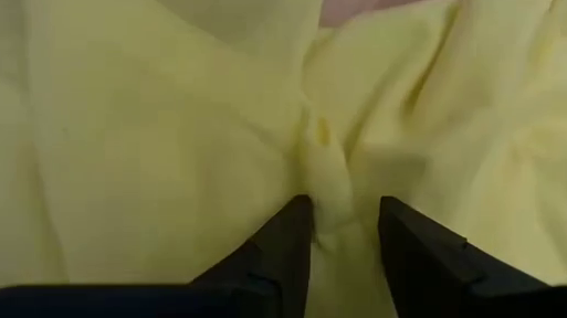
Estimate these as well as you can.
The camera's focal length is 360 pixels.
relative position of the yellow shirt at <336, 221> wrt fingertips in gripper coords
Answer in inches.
0.2in to the left, then 0.0in down, then 0.1in back
